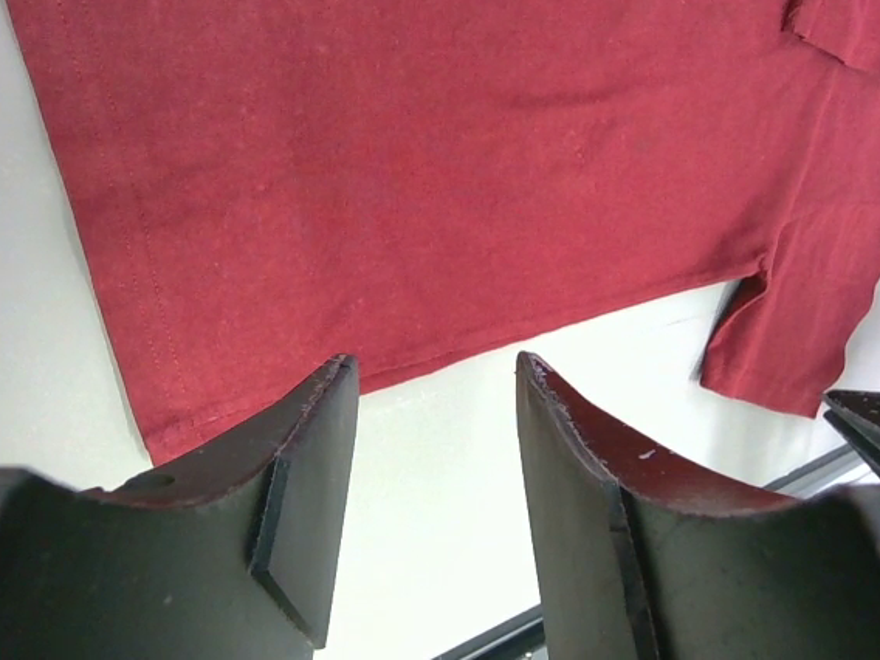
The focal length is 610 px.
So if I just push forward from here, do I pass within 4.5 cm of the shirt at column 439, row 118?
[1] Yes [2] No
[1] Yes
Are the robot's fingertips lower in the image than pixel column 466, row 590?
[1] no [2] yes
[1] no
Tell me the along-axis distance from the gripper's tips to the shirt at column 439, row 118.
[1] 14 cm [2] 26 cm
[1] 14 cm
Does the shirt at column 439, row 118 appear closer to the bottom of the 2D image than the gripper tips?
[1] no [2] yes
[1] no
